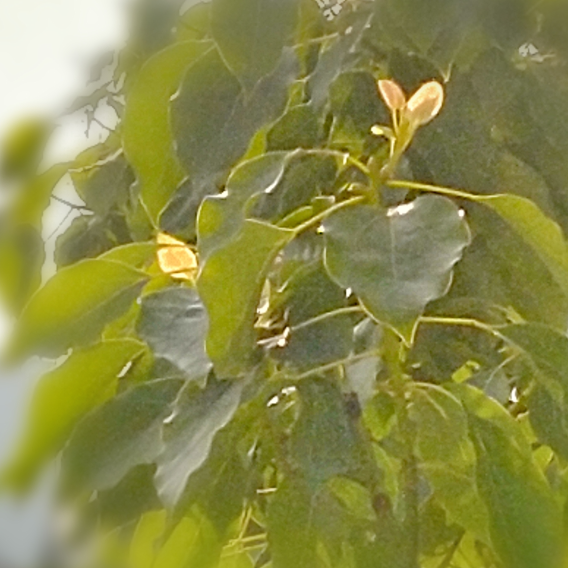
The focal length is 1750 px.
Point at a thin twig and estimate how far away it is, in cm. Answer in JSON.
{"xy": [463, 323], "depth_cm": 102.1}
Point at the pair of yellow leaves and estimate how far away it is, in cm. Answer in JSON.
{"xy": [415, 102], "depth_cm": 104.1}
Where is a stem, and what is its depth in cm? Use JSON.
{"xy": [441, 190], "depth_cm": 102.2}
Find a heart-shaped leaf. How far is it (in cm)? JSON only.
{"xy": [395, 257], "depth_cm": 92.6}
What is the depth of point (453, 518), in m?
0.999
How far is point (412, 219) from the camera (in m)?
0.950
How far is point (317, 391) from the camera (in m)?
1.017
